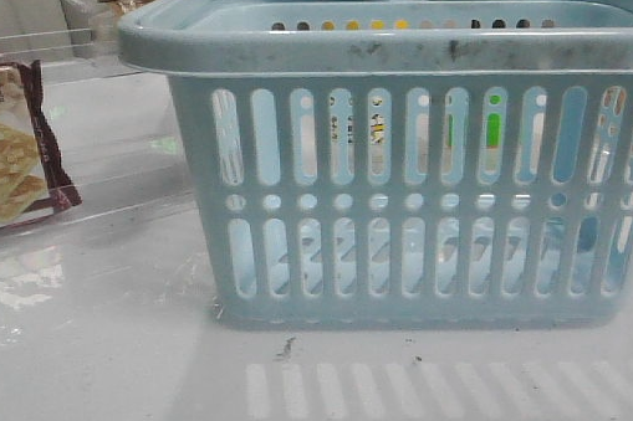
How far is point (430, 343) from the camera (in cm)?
36.0
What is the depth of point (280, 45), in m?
0.27
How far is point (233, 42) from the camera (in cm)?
26.7
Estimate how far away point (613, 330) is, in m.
0.37
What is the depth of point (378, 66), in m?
0.27
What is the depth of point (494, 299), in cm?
35.5
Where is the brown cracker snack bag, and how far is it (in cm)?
(26, 181), 47.4 cm
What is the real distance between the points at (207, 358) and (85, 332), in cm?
8.3
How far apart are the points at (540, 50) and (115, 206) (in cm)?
39.7
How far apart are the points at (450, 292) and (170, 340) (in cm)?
16.7
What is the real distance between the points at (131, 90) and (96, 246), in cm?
44.1
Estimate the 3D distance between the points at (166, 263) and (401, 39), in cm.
26.6
